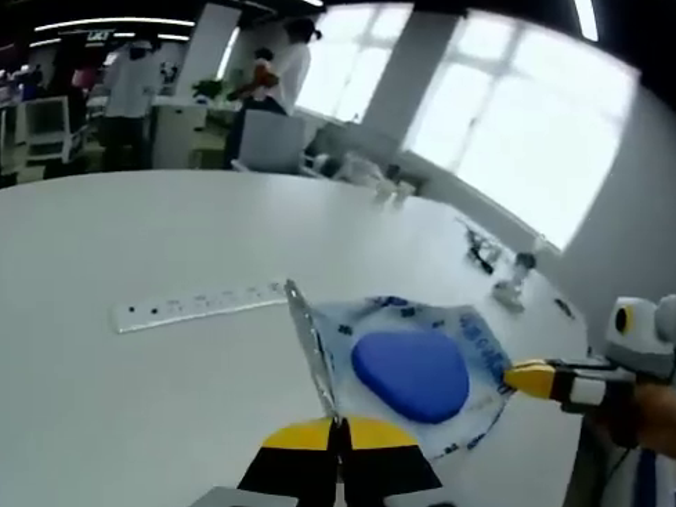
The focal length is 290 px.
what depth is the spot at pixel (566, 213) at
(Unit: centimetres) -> Somewhere near 169.1 cm.
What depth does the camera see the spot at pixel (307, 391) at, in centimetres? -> The camera is 32.1 cm from the spot at pixel (307, 391).
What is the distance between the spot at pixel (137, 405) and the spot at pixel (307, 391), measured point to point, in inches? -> Roughly 7.9 in.
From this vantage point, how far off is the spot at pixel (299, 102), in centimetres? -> Its depth is about 378.8 cm.
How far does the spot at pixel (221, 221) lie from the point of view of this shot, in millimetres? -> Somewhere near 594 mm.
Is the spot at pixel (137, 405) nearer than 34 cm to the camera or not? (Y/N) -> Y
